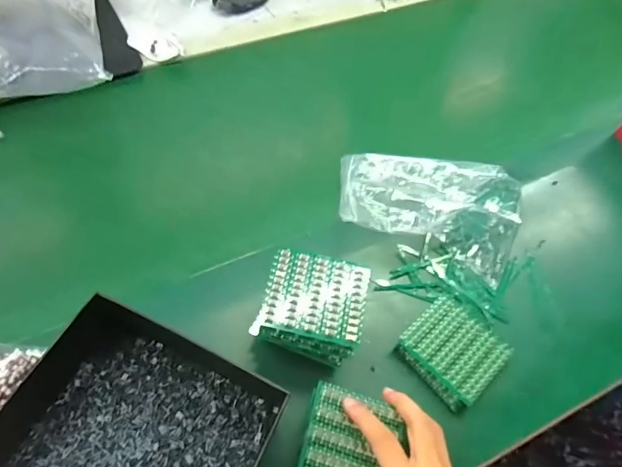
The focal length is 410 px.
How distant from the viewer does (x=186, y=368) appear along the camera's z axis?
0.35 metres

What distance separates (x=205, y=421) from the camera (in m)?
0.33

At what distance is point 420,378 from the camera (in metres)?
0.42

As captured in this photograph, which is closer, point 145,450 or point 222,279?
point 145,450

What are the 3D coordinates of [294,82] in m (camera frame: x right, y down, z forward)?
(-0.038, -0.296, 0.855)

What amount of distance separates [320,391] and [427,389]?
0.411 feet

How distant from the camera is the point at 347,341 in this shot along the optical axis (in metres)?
0.35

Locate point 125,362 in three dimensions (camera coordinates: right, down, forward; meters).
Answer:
(-0.166, 0.116, 0.343)

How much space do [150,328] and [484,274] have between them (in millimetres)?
385

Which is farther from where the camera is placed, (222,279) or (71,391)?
(222,279)

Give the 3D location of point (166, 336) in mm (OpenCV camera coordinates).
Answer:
(-136, 97, 362)

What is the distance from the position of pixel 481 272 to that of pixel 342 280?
217mm

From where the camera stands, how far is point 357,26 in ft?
2.89

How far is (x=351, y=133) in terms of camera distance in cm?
97.9

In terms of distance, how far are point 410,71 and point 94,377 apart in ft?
2.96

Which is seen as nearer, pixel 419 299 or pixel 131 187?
pixel 419 299

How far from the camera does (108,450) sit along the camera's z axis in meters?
0.29

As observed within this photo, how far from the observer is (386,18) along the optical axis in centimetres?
90.5

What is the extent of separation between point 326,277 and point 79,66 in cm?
43.6

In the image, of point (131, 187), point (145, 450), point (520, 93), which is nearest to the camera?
point (145, 450)

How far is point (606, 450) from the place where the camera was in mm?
716

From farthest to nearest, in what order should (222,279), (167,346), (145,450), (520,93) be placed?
1. (520,93)
2. (222,279)
3. (167,346)
4. (145,450)
